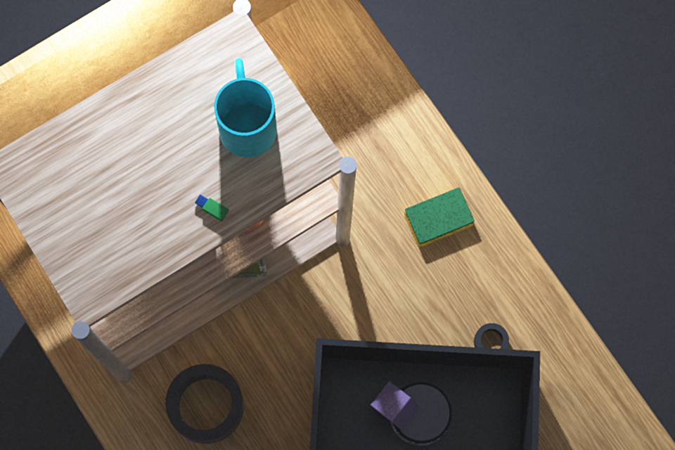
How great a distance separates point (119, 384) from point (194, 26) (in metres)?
0.52

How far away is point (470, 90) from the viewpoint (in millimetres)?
2899

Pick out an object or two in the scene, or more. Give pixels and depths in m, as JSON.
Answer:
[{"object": "can", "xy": [426, 415], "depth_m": 1.954}, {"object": "sponge", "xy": [439, 216], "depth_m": 2.034}]

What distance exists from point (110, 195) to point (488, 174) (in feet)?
4.34

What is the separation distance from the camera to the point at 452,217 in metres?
2.03

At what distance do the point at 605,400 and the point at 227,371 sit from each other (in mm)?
533

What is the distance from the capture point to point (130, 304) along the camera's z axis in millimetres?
1823

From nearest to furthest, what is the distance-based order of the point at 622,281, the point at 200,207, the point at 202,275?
the point at 200,207, the point at 202,275, the point at 622,281

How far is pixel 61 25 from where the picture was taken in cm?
292.2

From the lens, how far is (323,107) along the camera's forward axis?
2.10 m

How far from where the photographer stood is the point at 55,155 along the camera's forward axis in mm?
1677

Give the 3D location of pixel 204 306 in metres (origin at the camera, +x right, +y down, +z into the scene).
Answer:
(-0.188, 0.116, 2.012)

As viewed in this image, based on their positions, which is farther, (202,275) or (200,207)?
(202,275)

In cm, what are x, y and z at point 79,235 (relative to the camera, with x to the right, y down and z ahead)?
(-30.1, 1.2, 165.4)

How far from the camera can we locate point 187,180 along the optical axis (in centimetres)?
167.1

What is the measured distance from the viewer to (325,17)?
7.001ft

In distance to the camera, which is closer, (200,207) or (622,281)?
(200,207)

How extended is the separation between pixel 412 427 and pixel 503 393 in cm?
14.6
